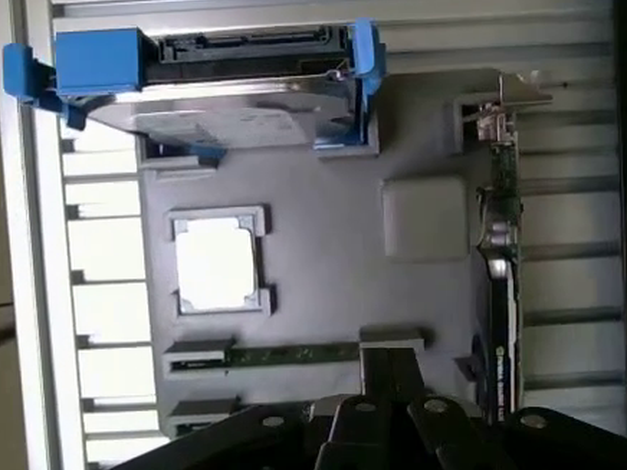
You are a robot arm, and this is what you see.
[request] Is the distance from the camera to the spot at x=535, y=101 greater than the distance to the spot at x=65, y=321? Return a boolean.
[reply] False
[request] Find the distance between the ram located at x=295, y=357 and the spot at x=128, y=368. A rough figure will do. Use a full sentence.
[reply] The vector from the ram located at x=295, y=357 to the spot at x=128, y=368 has a length of 106 mm.
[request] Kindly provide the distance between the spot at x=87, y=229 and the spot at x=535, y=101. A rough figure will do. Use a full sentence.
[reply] Taking depth into account, the spot at x=87, y=229 and the spot at x=535, y=101 are 266 mm apart.
